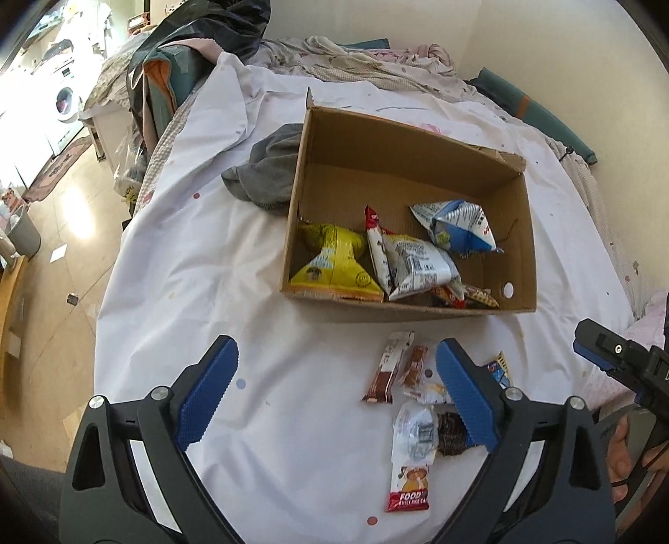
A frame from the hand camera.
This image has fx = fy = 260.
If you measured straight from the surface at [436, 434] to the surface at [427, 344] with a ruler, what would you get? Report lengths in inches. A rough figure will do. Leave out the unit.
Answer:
4
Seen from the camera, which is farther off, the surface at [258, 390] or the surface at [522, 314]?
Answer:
surface at [522, 314]
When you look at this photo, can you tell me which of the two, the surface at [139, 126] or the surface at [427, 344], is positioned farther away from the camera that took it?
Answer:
surface at [139, 126]
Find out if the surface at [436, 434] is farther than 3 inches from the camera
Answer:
yes
